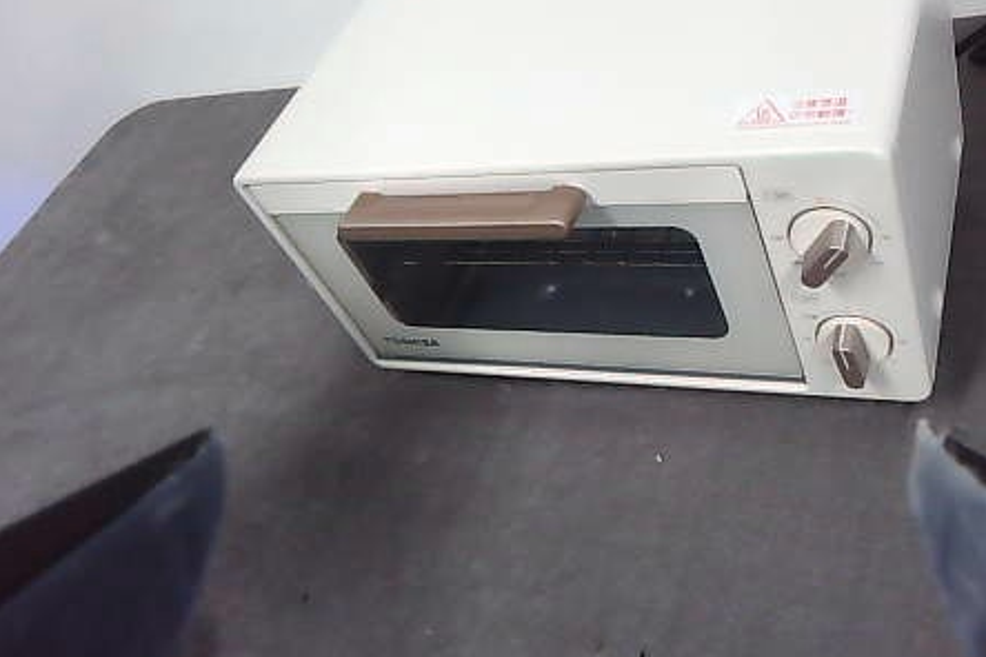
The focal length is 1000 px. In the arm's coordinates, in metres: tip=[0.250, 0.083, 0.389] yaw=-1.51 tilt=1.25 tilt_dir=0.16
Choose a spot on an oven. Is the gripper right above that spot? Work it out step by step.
Oven: pixel (634, 114)
Going straight down, the gripper lands: below the picture
Error right in the picture ≈ -0.017 m
Error up in the picture ≈ 0.323 m
Picture right, in the arm's axes = (cos(yaw), sin(yaw)) = (cos(-1.51), sin(-1.51)) = (0.061, -0.998)
Picture up, in the arm's axes = (-sin(yaw), cos(yaw)) = (0.998, 0.061)
Move = error right · picture right + error up · picture up = -0.017 · (0.061, -0.998) + 0.323 · (0.998, 0.061) = (0.321, 0.037) m
New position = tip + move = (0.250, 0.083) + (0.321, 0.037) = (0.571, 0.120) m
Length of the move = √(0.321² + 0.037²) = 0.323 m
Lined up (within 0.02 m)? 0.323 ≥ 0.02, so no
